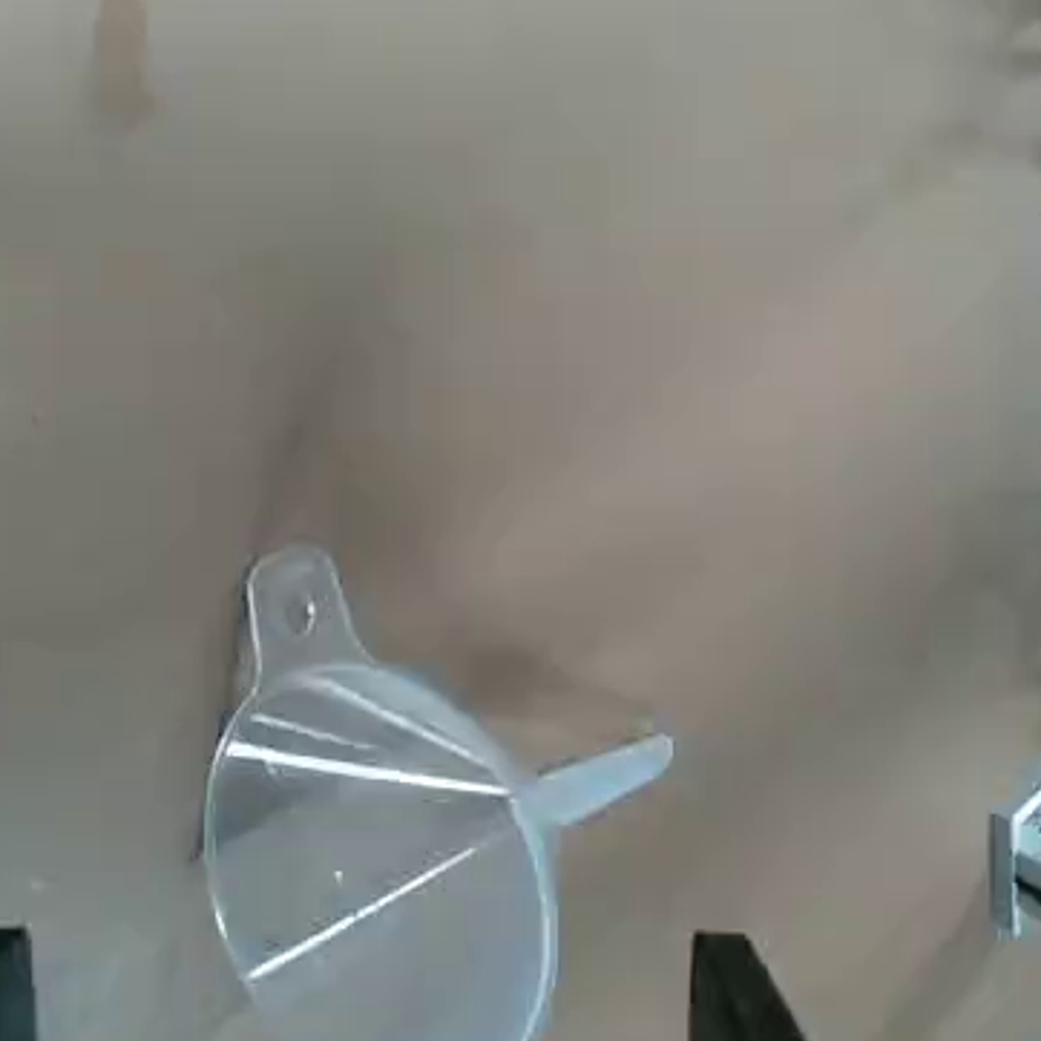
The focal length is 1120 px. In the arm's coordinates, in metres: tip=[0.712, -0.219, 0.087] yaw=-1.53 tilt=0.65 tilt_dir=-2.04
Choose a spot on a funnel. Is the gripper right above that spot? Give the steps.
Funnel: pixel (381, 875)
Going straight down, the gripper lands at: (153, 696)
Gap right in the picture ≈ 0.040 m
Gap up in the picture ≈ -0.049 m
Picture right, in the arm's axes = (cos(yaw), sin(yaw)) = (cos(-1.53), sin(-1.53)) = (0.041, -0.999)
Picture up, in the arm's axes = (-sin(yaw), cos(yaw)) = (0.999, 0.041)
Move = gap right · picture right + gap up · picture up = 0.040 · (0.041, -0.999) + (-0.049) · (0.999, 0.041) = (-0.047, -0.042) m
Goal = tip + move = (0.712, -0.219) + (-0.047, -0.042) = (0.665, -0.261) m
Distance to move = √((-0.047)² + (-0.042)²) = 0.063 m
Lined up (within 0.02 m)? 0.063 ≥ 0.02, so no
